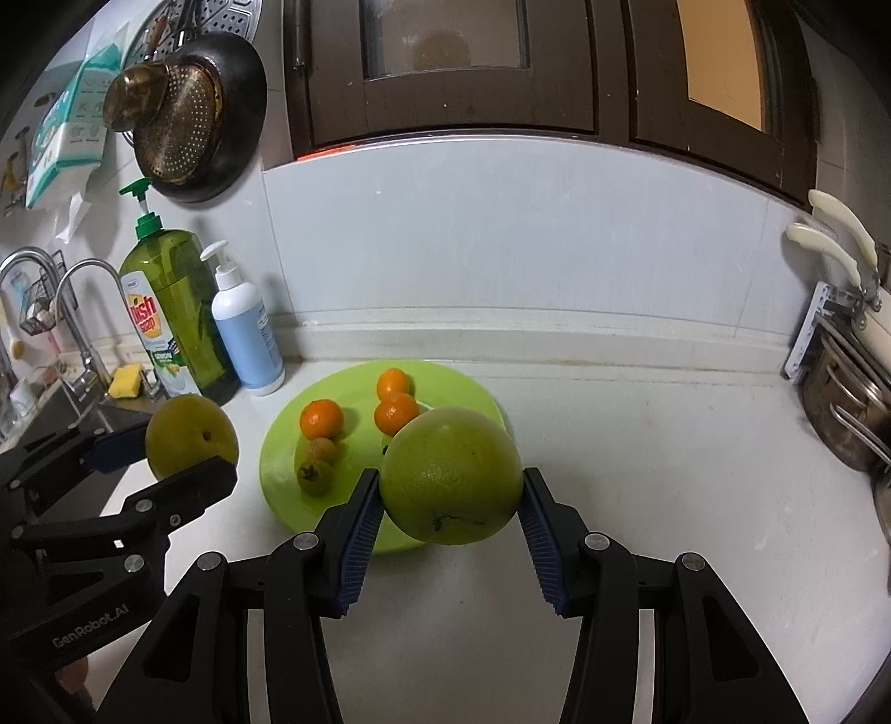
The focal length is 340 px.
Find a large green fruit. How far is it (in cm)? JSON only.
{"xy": [451, 474], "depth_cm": 9.8}
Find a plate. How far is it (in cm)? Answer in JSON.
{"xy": [279, 451], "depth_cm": 28.2}
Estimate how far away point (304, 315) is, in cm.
40.5
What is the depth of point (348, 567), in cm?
7.3
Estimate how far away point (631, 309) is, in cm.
35.3
